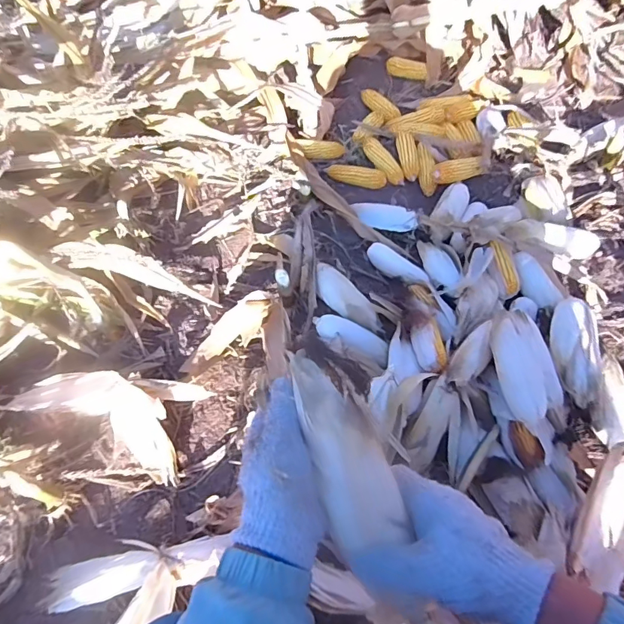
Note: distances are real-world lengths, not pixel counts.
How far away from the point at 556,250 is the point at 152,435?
3.037 feet

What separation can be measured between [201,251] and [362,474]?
928 millimetres

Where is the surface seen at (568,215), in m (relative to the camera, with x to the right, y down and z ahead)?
(0.617, -0.231, 1.087)

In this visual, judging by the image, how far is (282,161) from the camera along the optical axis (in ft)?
4.256

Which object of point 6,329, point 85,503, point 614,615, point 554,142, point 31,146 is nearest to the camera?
point 614,615

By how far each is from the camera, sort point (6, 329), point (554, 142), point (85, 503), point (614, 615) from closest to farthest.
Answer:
point (614, 615), point (85, 503), point (6, 329), point (554, 142)

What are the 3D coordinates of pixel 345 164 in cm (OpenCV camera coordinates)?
(9.7, -43.2, 130.8)

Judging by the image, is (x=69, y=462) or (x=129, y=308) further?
(x=129, y=308)

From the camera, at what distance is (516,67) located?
1.535 meters

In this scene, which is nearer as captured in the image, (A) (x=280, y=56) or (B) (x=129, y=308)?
(B) (x=129, y=308)

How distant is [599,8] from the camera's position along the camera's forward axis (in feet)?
5.511

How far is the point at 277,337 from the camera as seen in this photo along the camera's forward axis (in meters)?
0.913

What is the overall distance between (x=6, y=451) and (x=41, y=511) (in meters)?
0.151

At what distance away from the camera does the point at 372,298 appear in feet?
3.157

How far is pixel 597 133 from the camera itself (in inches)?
47.14

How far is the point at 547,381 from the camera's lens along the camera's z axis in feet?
2.617

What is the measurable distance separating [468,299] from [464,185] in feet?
1.358

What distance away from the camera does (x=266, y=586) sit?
0.312 m

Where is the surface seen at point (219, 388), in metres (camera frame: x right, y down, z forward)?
(-0.201, 0.167, 0.947)

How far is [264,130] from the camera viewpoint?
1.309m

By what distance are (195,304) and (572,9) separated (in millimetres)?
1480

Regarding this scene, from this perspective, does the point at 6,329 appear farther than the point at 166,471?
Yes

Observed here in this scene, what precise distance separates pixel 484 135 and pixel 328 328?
0.784m
